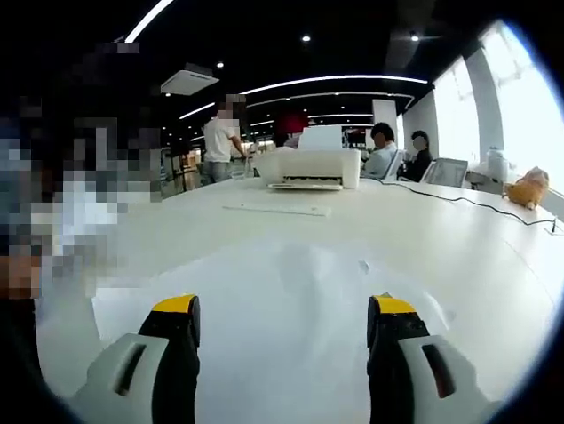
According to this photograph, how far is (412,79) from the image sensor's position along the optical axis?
7.815ft

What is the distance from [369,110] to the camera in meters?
4.864

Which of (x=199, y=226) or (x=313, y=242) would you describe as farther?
(x=199, y=226)

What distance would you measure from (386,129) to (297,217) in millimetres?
1653

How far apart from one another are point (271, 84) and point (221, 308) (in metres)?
4.475

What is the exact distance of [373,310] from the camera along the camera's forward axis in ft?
0.273

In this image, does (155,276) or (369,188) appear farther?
(369,188)

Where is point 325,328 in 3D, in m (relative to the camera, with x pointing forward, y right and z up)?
(0.134, 0.037, -0.099)

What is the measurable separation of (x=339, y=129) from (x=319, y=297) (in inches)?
35.70

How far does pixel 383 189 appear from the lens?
0.634 metres

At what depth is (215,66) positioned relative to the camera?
97.57 inches

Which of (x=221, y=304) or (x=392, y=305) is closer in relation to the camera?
(x=392, y=305)

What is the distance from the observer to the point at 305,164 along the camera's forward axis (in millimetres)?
716

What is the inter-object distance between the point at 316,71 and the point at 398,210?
405.1cm

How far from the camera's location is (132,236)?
360 mm

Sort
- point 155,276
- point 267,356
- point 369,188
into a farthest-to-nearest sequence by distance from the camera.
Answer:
1. point 369,188
2. point 155,276
3. point 267,356

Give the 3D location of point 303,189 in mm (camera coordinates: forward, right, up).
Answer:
(684, 78, 82)

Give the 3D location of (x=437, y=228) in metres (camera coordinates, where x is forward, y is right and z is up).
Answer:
(0.280, 0.312, -0.033)

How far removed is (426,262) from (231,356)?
256 mm

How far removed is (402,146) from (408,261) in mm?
6312

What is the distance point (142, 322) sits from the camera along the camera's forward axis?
129mm

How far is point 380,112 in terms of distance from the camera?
14.077 feet

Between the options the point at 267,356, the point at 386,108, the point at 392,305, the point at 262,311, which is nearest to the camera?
the point at 392,305
